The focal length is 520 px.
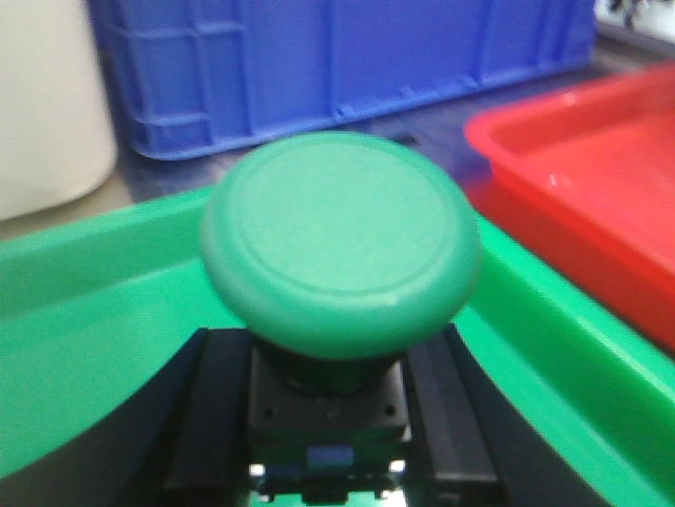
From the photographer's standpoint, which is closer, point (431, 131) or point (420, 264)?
point (420, 264)

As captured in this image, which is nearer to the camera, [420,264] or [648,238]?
[420,264]

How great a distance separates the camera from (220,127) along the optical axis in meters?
0.364

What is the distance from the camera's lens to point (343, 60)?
38.0cm

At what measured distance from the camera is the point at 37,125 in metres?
0.288

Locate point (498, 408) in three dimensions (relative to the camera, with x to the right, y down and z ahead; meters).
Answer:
(0.029, 0.029, 0.087)

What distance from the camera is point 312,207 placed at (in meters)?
0.076

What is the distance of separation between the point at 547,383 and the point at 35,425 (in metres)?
0.204

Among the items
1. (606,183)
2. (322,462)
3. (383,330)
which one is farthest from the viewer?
(606,183)

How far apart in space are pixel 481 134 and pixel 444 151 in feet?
0.167

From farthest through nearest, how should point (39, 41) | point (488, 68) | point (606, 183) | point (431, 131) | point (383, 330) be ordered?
1. point (488, 68)
2. point (431, 131)
3. point (606, 183)
4. point (39, 41)
5. point (383, 330)

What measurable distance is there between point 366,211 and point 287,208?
0.038 feet

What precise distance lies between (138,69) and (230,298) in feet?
0.975

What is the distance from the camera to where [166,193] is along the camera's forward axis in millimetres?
335

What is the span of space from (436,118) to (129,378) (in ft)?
0.983

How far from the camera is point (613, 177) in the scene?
33.8 centimetres

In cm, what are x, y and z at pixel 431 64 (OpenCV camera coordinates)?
(8.7, -13.3, 41.9)

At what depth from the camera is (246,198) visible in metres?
0.077

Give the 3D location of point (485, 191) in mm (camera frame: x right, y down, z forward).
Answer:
(101, -25, 325)

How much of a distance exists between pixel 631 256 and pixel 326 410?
8.07 inches

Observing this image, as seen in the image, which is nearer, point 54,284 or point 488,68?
point 54,284

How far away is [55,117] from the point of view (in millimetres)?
293

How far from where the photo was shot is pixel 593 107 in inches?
14.69
